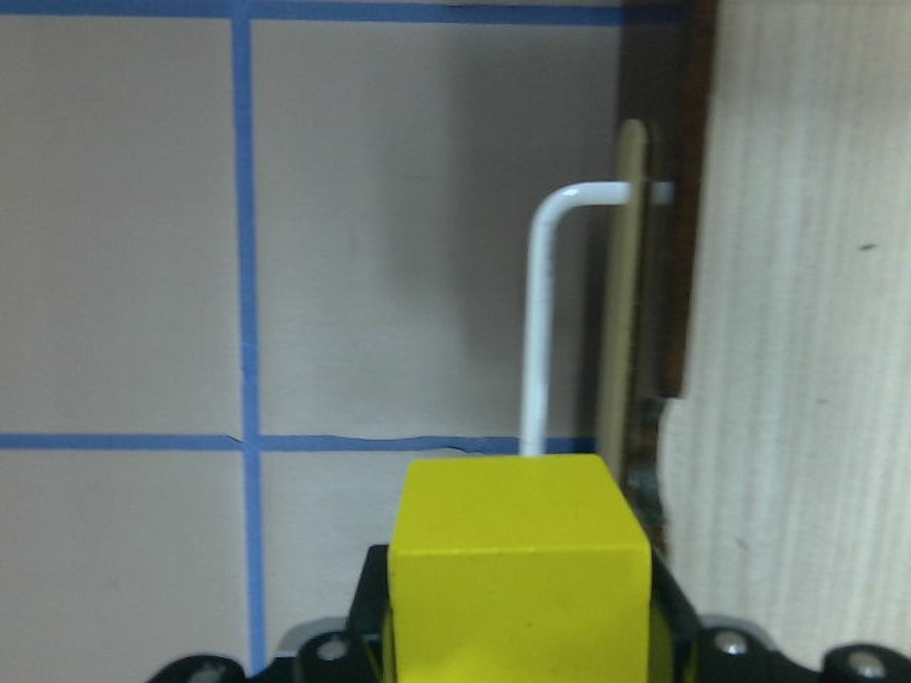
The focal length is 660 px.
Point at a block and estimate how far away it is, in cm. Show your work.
Position in the image: (520, 555)
Edge pixels: (389, 569), (649, 569)
Size in pixels = 649 - 389 = 260 px
Real size ≈ 5.0 cm
Depth = focal length · real size / size in pixels = 660 · 5.0 / 260 = 12.7 cm
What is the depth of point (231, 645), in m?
0.412
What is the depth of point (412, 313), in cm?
38.1
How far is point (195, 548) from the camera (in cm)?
40.0
